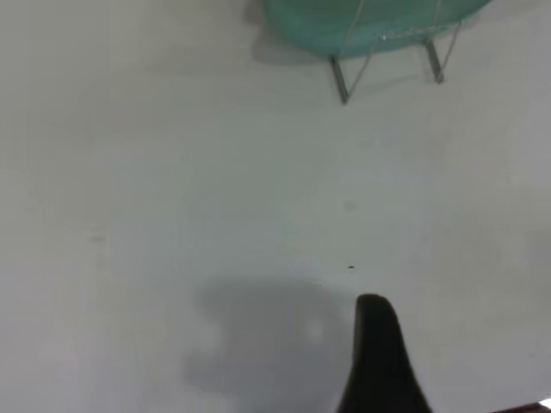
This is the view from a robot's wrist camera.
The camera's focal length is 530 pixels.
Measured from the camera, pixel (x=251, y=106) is 0.476 metres away.
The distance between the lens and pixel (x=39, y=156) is 0.472 metres.
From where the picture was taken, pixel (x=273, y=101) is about 0.476 metres away.
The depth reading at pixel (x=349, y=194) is 0.460 metres.
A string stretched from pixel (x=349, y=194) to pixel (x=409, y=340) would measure 0.132 metres.
